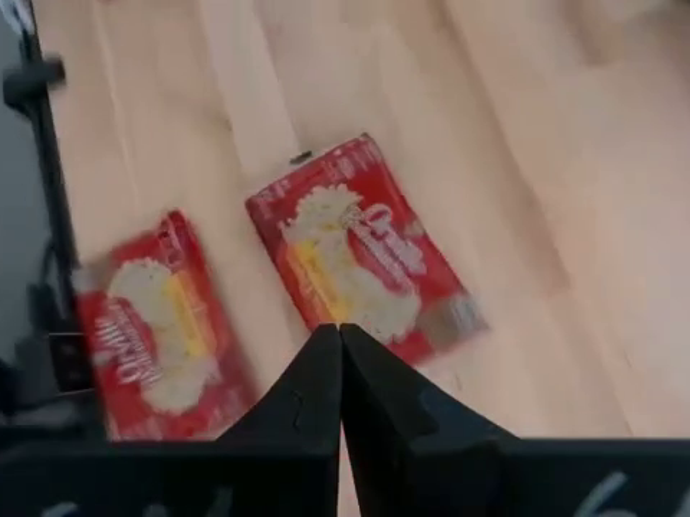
From where the picture was taken, the red popcorn bag @ 367,273 is about 12.3 in away.
The red popcorn bag @ 367,273 lies to the gripper's right.
